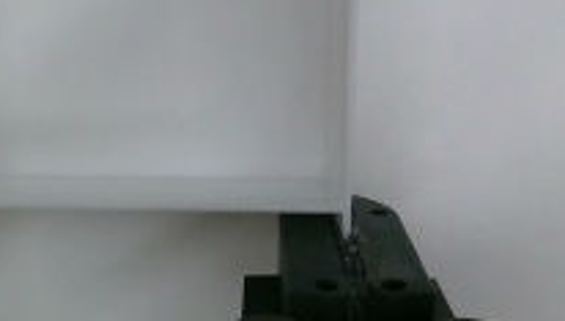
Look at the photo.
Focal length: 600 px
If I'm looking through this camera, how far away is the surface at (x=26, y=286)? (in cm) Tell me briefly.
The camera is 16.3 cm from the surface at (x=26, y=286).

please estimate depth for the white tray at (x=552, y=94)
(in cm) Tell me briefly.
Somewhere near 15.8 cm.

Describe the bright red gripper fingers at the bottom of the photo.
They're black, not red.

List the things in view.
Black gripper fingers, pale rectangular object, plain light background

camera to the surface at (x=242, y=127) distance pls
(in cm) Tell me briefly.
16.1 cm.

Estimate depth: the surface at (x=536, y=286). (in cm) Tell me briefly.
I'd say 16.4 cm.

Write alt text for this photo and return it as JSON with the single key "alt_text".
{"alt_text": "A dark gripper at the bottom of the view, beside the corner of a pale, flat-sided object against a plain light background."}

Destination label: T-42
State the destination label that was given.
The destination label is T-42.

